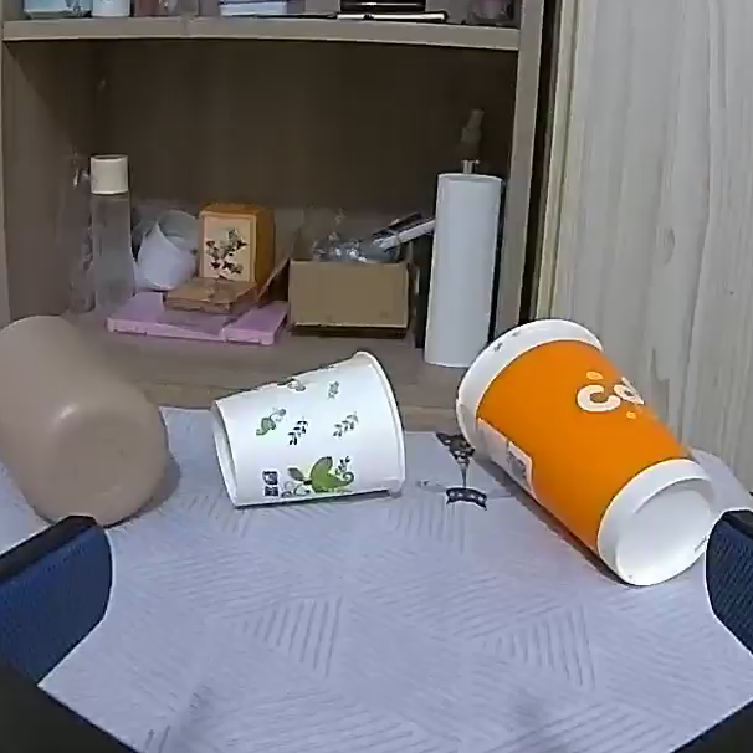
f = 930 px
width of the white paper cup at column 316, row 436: 5.9cm.
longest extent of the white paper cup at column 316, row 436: 8.7cm.
